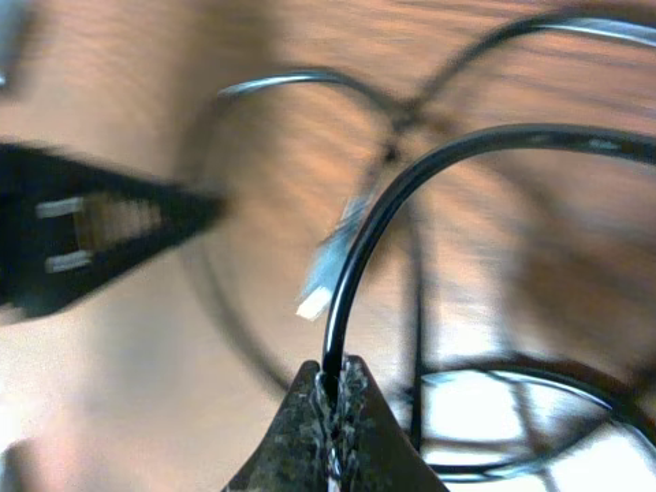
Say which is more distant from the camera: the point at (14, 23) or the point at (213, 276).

The point at (213, 276)

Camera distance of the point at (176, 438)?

9.8 inches

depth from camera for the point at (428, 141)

5.5 inches

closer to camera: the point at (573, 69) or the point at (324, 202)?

The point at (573, 69)

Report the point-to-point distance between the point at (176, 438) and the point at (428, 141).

8.4 inches

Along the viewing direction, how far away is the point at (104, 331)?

13.2 inches

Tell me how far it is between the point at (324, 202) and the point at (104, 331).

9.8 inches

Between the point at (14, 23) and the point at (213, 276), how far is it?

5.1 inches

